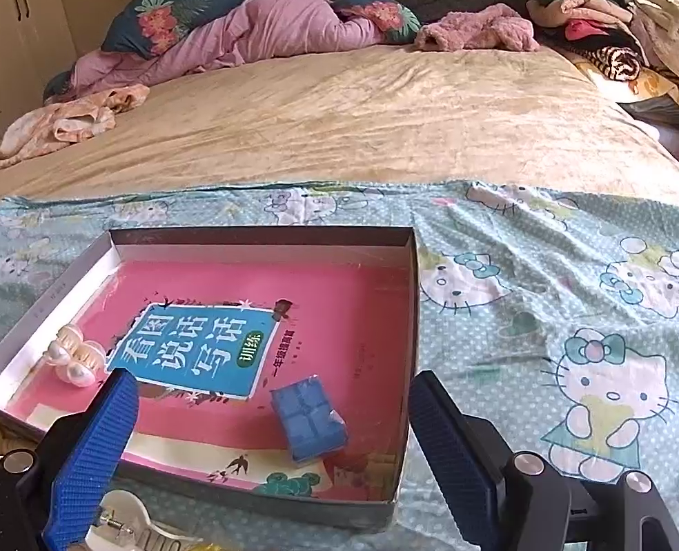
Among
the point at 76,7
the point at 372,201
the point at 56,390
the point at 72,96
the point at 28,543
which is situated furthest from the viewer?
the point at 76,7

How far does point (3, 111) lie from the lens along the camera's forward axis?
178.2cm

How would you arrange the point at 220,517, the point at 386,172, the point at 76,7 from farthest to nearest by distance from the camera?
1. the point at 76,7
2. the point at 386,172
3. the point at 220,517

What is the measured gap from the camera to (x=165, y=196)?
0.512 meters

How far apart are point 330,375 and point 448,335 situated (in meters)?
0.088

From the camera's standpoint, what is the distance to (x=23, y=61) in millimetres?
1825

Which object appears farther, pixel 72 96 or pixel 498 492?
pixel 72 96

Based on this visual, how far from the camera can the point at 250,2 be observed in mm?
1280

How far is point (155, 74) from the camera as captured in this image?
4.289 feet

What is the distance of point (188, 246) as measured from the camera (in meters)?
0.378

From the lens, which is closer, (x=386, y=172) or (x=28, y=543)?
(x=28, y=543)

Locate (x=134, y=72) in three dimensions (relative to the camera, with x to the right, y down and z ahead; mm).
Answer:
(-717, -743, 1272)

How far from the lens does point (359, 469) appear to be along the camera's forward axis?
0.706ft

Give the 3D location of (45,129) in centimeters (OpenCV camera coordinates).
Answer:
(-78.1, -40.0, 89.3)

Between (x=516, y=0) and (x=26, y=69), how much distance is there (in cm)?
277.5

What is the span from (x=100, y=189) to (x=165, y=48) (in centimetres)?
98.3

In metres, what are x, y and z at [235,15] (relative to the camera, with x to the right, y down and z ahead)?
(-0.340, -0.935, 1.280)

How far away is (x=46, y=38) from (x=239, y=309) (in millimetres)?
2902

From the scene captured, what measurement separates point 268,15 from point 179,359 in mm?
1378

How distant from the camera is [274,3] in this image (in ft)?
4.136

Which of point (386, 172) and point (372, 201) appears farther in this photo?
point (386, 172)

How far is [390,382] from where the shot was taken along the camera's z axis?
0.852 feet

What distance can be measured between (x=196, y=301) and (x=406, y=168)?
1.034 feet
